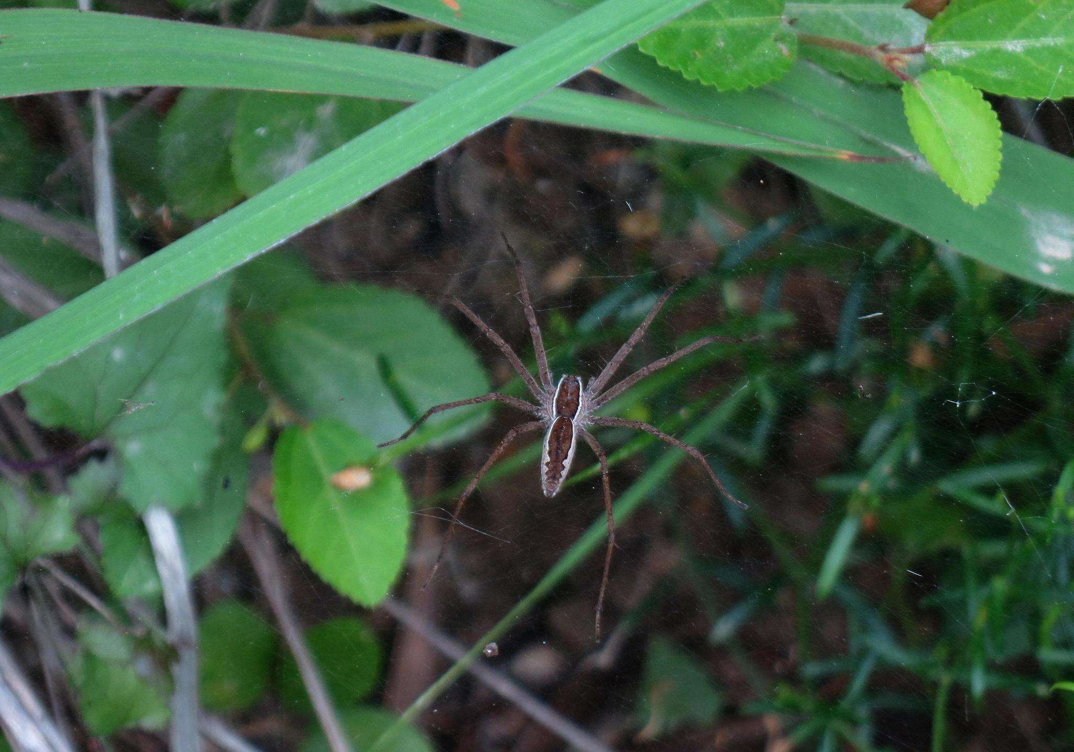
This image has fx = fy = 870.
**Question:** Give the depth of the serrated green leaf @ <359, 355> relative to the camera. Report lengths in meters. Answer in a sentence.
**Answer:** The estimated depth of the serrated green leaf @ <359, 355> from the camera is 0.113 m.

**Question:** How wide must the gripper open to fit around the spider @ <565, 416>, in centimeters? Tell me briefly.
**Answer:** The width across the spider @ <565, 416> works out to 3.9 cm.

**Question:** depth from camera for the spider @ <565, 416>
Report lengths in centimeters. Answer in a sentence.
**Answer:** Along the camera's viewing axis, the spider @ <565, 416> is 11.1 cm out.

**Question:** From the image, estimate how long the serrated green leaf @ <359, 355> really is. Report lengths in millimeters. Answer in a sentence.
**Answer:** The object referred to as the serrated green leaf @ <359, 355> is roughly 35 mm long.

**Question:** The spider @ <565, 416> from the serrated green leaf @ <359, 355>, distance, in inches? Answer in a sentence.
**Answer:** The actual distance between the spider @ <565, 416> and the serrated green leaf @ <359, 355> is close to 1.1 in.

